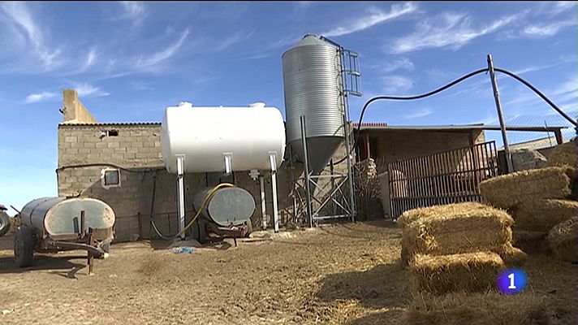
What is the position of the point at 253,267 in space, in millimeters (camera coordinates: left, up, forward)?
(632, -1882, 7734)

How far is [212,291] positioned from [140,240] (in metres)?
7.53

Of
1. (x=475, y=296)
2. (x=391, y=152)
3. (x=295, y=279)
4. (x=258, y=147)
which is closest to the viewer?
(x=475, y=296)

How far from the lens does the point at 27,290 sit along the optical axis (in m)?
6.46

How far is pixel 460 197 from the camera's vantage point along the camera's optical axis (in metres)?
10.5

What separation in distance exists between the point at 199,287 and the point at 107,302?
51.6 inches

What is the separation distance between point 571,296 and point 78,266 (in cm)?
825

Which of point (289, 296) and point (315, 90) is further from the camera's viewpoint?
point (315, 90)

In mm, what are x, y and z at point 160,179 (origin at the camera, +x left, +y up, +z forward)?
(4052, -550, 13609)

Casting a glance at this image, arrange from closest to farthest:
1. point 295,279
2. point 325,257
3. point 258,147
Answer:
1. point 295,279
2. point 325,257
3. point 258,147

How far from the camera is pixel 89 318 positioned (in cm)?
501

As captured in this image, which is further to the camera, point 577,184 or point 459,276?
point 577,184

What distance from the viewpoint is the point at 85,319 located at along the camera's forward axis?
4945 mm

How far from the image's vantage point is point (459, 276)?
4379mm

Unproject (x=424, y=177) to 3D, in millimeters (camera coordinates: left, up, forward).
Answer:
(-3747, -414, 11906)

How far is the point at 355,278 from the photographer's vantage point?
19.3 ft

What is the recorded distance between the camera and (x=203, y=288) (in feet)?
20.9

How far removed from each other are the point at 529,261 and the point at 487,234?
2.68ft

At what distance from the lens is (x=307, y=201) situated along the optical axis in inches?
543

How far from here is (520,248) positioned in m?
5.55

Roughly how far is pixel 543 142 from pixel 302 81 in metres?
17.0

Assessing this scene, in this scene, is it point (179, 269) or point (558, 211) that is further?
point (179, 269)

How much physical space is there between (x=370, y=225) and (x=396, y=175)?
185cm
